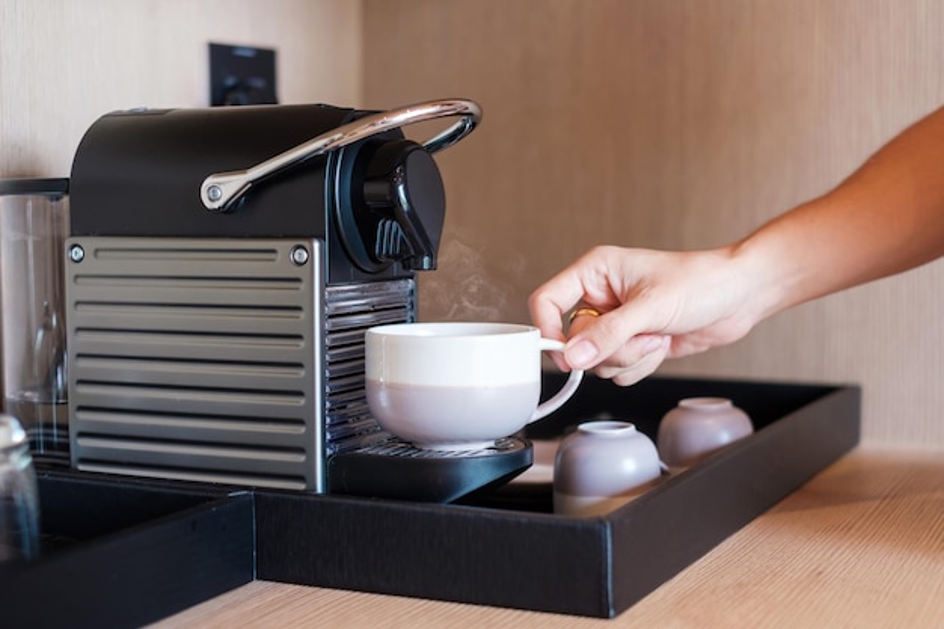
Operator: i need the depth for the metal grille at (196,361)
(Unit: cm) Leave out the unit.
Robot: 118.6
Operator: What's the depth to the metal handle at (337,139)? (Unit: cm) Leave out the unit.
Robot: 112.4
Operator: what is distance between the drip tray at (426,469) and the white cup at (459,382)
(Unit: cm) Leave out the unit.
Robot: 5.4
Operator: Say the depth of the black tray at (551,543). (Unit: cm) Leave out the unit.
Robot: 105.1
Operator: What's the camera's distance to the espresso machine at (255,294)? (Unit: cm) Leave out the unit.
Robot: 116.3
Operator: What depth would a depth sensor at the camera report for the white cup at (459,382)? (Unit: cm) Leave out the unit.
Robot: 111.3
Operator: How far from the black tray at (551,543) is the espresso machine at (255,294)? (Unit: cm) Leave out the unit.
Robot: 24.6
